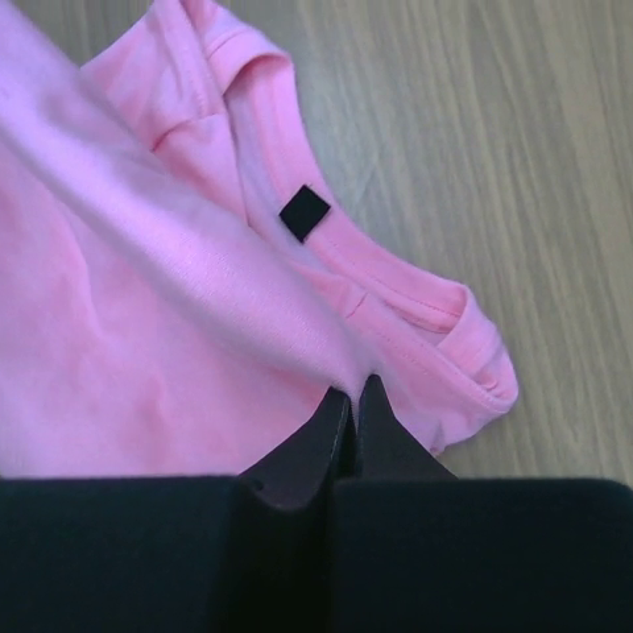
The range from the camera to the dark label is 23cm.
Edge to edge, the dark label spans 2cm.
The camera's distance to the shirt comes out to 21cm.
